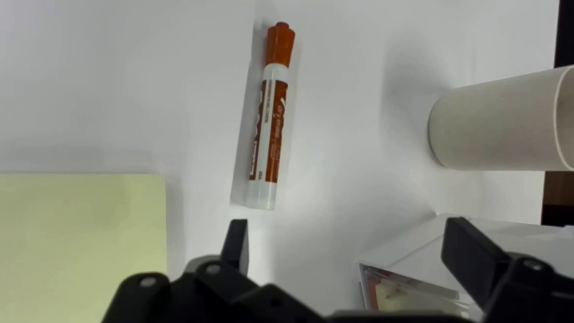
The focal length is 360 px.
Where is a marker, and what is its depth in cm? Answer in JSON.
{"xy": [280, 35], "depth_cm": 22.8}
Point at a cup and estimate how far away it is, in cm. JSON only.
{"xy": [508, 122], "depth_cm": 27.8}
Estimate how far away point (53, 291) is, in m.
0.17
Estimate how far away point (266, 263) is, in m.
0.25
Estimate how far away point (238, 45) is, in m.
0.23
